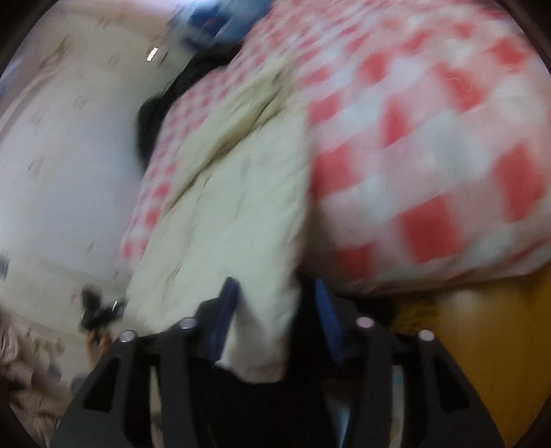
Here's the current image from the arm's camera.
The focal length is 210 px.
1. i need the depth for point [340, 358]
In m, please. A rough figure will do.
approximately 0.07 m
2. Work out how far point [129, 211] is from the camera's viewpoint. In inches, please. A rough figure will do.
approximately 32 in
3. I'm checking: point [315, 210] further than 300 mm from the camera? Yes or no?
no
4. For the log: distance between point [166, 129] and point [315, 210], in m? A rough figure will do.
approximately 0.98 m
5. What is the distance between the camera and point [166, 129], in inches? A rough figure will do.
approximately 33 in
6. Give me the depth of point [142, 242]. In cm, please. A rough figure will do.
approximately 55 cm
